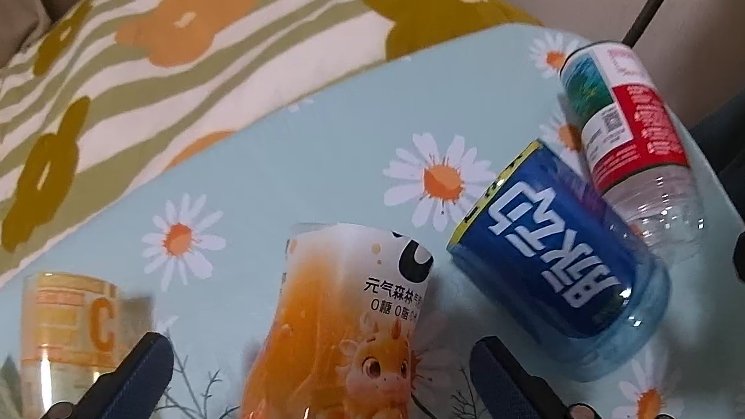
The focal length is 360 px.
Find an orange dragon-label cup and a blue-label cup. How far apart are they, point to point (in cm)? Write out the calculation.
Orange dragon-label cup: at (337, 355), depth ≈ 10.3 cm
Blue-label cup: at (557, 264), depth ≈ 10.3 cm
Offset in the image plane ≈ 8.1 cm
Depth offset = 10.3 − 10.3 = 0.0 cm
Straight-line distance = √(offset in the image plane² + depth offset²) = √(8.1² + 0.0²) = 8.1 cm
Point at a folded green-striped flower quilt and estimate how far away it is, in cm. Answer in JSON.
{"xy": [187, 43], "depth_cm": 54.7}
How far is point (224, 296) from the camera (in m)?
0.174
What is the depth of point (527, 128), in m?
0.187
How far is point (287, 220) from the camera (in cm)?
18.5
